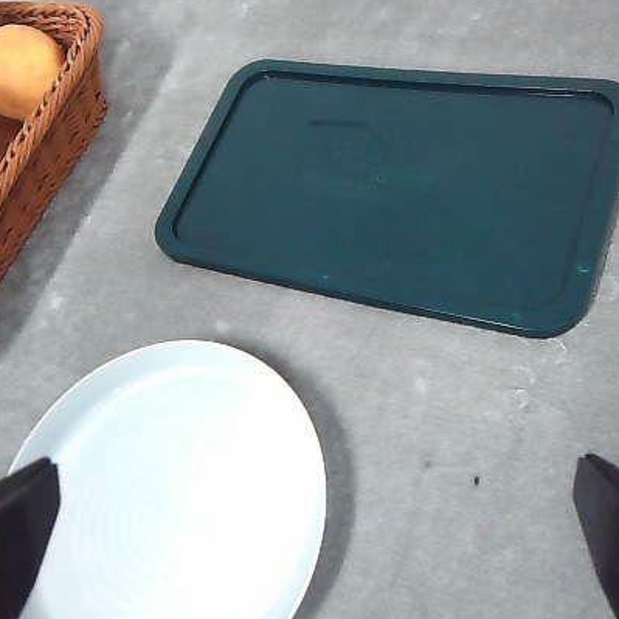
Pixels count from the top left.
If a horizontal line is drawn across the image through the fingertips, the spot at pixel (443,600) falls below it.
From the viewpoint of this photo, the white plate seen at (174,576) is 34.5 centimeters away.
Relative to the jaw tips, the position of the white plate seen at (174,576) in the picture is lower.
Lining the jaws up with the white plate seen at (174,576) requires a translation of 7.0 centimeters left and 17.5 centimeters down.
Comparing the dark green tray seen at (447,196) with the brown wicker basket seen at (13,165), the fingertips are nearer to the dark green tray.
